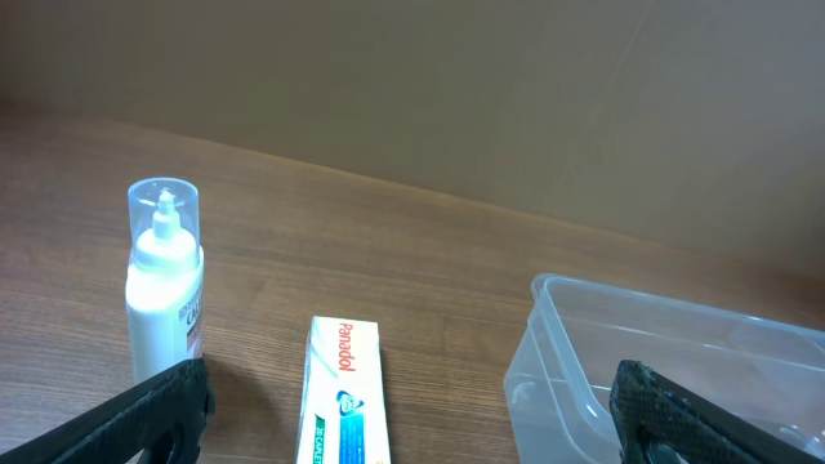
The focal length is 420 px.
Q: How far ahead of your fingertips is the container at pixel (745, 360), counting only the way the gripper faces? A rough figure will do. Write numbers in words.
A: eighteen centimetres
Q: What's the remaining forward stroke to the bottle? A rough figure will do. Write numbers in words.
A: ten centimetres
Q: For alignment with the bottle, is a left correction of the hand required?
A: yes
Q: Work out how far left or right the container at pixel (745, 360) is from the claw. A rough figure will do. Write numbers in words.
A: right: twenty-seven centimetres
